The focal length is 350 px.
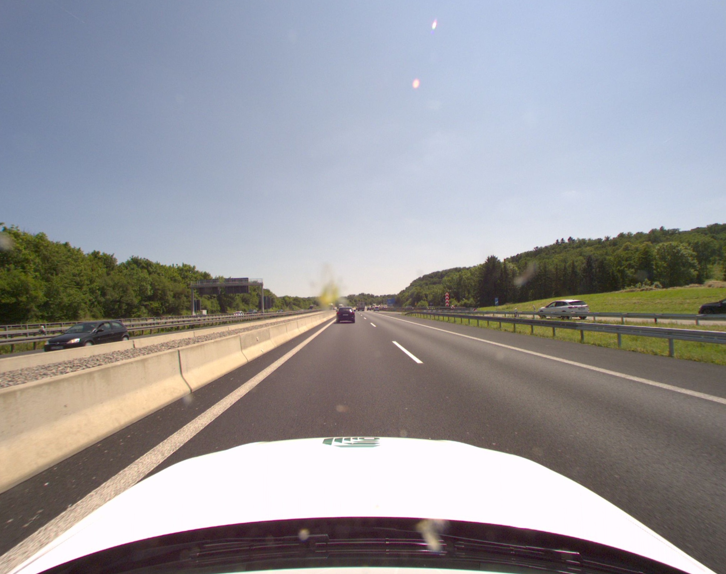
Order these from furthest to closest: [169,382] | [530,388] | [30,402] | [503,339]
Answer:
[503,339], [530,388], [169,382], [30,402]

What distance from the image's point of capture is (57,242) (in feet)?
166

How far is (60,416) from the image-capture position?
3534 millimetres

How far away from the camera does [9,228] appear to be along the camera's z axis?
4503cm

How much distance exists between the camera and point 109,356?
7003 mm

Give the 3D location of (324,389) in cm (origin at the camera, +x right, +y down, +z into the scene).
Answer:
(-73, 188, 634)

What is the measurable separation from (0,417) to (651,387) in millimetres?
9069

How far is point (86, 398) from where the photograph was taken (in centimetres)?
397

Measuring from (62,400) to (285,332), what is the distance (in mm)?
12589

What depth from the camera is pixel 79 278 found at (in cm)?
5098

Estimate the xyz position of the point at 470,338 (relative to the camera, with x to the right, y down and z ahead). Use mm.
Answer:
(4798, 2332, 15874)

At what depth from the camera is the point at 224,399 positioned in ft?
18.7

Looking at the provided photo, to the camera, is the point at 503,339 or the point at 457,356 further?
the point at 503,339

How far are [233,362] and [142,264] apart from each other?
76186 millimetres

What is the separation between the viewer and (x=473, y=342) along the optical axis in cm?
1427

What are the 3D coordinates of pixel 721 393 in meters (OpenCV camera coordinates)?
(5.84, 1.73, 5.93)

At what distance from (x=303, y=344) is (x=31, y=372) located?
969cm

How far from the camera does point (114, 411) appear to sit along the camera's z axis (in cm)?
426

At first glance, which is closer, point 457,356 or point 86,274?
point 457,356

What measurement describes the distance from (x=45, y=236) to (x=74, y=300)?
10.7m

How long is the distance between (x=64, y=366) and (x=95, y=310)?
59.4m

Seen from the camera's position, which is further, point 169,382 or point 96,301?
point 96,301

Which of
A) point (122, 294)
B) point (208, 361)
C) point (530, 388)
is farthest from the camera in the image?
point (122, 294)
